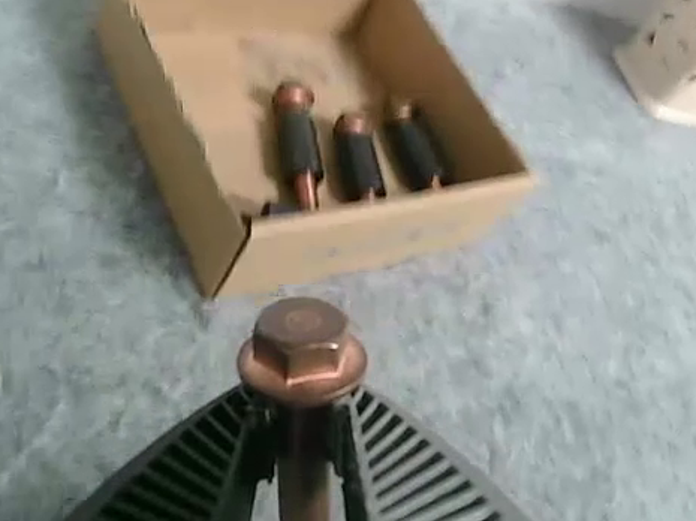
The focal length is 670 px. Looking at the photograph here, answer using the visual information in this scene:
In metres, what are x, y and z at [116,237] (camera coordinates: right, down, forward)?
(-0.091, -0.009, 0.263)

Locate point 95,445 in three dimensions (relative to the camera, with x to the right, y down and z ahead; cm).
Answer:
(-8.2, 6.0, 21.5)

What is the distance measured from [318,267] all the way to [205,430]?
0.176 metres

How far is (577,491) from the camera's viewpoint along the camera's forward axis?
0.951ft

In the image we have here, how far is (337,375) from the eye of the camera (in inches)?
4.16

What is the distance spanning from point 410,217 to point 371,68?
0.500 ft

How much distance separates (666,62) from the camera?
1.722 ft

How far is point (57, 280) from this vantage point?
242mm

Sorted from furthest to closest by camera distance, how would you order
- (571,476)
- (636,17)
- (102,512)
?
1. (636,17)
2. (571,476)
3. (102,512)

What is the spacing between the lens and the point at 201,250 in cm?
26.2

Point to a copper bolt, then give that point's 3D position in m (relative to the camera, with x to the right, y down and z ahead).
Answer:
[301,419], at (-0.008, 0.026, 0.108)

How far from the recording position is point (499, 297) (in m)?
0.340

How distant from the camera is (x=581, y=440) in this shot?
1.009 ft

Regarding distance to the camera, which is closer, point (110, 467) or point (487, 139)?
point (110, 467)

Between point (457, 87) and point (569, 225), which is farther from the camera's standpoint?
point (569, 225)

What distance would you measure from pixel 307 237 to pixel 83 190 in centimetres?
9.4

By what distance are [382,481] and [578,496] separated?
9.02 inches

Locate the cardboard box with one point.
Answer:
[208,150]

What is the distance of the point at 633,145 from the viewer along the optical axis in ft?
1.610
